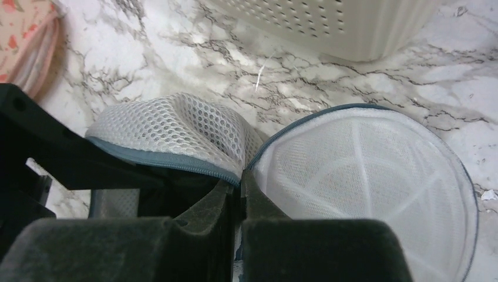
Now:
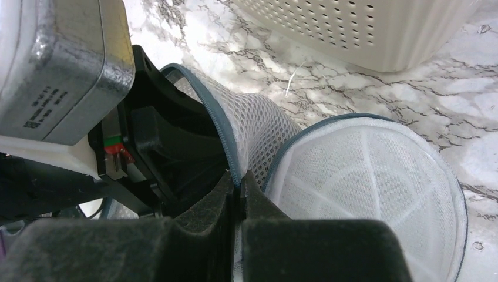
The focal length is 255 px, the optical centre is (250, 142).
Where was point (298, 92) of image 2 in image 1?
[269, 86]
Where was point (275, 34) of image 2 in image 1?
[241, 23]
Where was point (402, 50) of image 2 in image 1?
[376, 37]
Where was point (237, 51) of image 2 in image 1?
[202, 43]
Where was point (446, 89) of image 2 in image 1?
[423, 78]
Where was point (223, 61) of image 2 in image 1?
[187, 55]
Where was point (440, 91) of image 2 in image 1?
[417, 80]
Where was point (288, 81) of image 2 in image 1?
[257, 74]
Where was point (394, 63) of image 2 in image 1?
[369, 51]
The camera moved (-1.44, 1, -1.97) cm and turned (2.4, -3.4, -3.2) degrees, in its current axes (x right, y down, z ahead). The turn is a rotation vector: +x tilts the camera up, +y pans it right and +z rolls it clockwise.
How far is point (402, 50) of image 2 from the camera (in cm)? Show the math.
Same point in image 1: (376, 37)
Lens distortion: small
Corrected for the turn = (376, 37) rotated by (-2.4, 3.4, 3.2) degrees = (399, 54)
Parallax in y = 54 - 50 = 4 px, too small to triangulate
Depth ≈ 17.1 cm
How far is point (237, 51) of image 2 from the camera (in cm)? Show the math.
Same point in image 1: (202, 43)
Lens distortion: small
Corrected for the turn = (202, 43) rotated by (-2.4, 3.4, 3.2) degrees = (223, 54)
Parallax in x = 223 - 237 = -14 px
Pixels from centre = 223 - 250 = -27 px
Depth = (focal length * move right - pixels from centre * move ahead) / parallax = (255 * (-1.44) - (-27) * (-1.97)) / (-14) = (-367.2 - 53.19) / (-14) = -420.39 / (-14) = 30.0 cm
